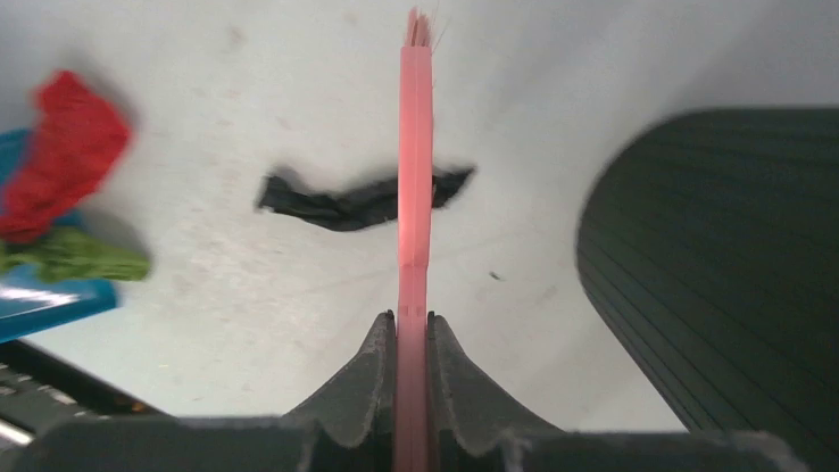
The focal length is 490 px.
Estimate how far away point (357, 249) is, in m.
0.356
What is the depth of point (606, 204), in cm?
33.3
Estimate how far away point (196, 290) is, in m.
0.354
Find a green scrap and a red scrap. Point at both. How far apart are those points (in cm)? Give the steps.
Green scrap: at (71, 255), depth ≈ 31.0 cm
Red scrap: at (81, 135), depth ≈ 29.0 cm
Difference in the image plane ≈ 7.4 cm
Depth difference = 31.0 − 29.0 = 2.0 cm
Distance = √(difference in the image plane² + depth difference²) = √(7.4² + 2.0²) = 7.7 cm
